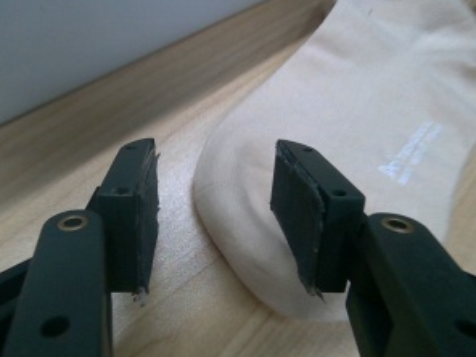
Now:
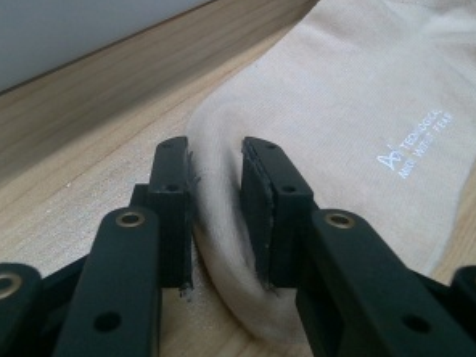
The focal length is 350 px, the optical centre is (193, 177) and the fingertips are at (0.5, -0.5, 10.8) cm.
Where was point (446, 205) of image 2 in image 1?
[440, 207]
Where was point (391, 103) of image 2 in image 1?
[388, 117]
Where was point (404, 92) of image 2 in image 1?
[398, 106]
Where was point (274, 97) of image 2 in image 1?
[284, 114]
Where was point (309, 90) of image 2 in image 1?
[315, 107]
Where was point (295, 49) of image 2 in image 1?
[301, 68]
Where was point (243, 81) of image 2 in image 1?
[254, 95]
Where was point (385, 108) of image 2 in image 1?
[382, 122]
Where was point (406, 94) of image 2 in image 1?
[400, 108]
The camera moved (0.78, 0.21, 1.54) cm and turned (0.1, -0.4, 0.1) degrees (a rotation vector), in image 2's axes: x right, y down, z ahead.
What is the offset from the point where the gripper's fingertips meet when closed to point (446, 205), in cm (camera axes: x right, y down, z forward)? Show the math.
Match in image 1: (440, 207)
Lens distortion: small
With the camera's turn undone = (440, 207) rotated by (-0.1, 0.4, -0.1) degrees = (444, 207)
Disparity in x = 444 - 446 = -2 px, too small to triangulate
Estimated depth ≈ 12.1 cm
Right of the camera = (x - centre x) × depth / focal length = (446 - 193) × 12.1 / 350 = 8.7 cm
Down from the camera = (y - centre y) × depth / focal length = (205 - 177) × 12.1 / 350 = 1.0 cm
From the fingertips = (right, down, depth) - fingertips = (8.7, 1.0, 12.1) - (0.5, -0.5, 10.8) = (8.2, 1.5, 1.3) cm
Is that point where the fingertips would close? no
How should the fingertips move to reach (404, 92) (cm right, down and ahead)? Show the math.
Match in image 1: (398, 106)
Lens distortion: small
With the camera's turn undone = (398, 106) rotated by (-0.1, 0.4, -0.1) degrees = (401, 106)
Disparity in y = 106 - 92 = 14 px
Pixels from centre = 106 - 177 = -71 px
Depth = (focal length × move down - pixels from centre × move ahead) / disparity = (350 × 0.21 - (-71) × 1.54) / 14 = (73.5 - (-109.34)) / 14 = 182.84 / 14 = 13.1 cm
Right of the camera = (x - centre x) × depth / focal length = (404 - 193) × 13.1 / 350 = 7.9 cm
Down from the camera = (y - centre y) × depth / focal length = (92 - 177) × 13.1 / 350 = -3.2 cm
From the fingertips = (right, down, depth) - fingertips = (7.9, -3.2, 13.1) - (0.5, -0.5, 10.8) = (7.4, -2.7, 2.3) cm
Is that point where the fingertips would close? no
